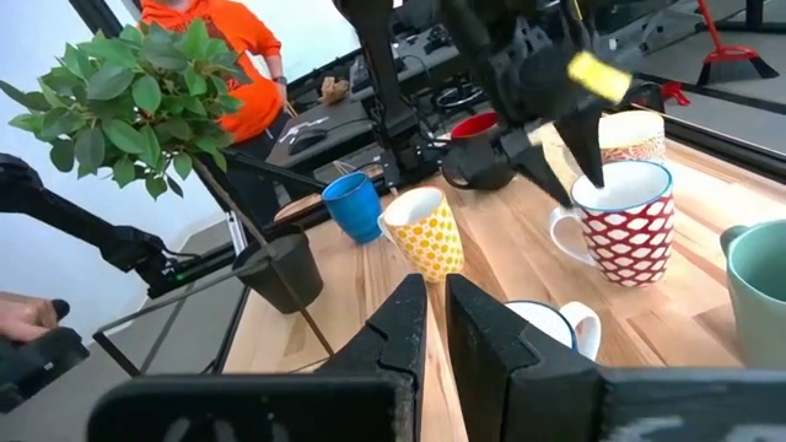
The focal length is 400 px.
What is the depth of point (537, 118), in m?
0.328
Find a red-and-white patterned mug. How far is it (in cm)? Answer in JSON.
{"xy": [623, 213], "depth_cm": 34.5}
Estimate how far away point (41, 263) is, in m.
2.359
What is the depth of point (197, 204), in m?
2.879
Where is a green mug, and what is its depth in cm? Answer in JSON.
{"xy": [754, 244], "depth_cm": 28.7}
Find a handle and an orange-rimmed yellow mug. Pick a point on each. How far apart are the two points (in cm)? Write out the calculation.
Handle: at (580, 314), depth ≈ 29.0 cm
Orange-rimmed yellow mug: at (440, 251), depth ≈ 49.8 cm
Gap across the image ≈ 8.7 cm
Depth gap = 49.8 - 29.0 = 20.8 cm
Distance = sqrt(gap across the image^2 + depth gap^2) = sqrt(8.7^2 + 20.8^2) = 22.5 cm
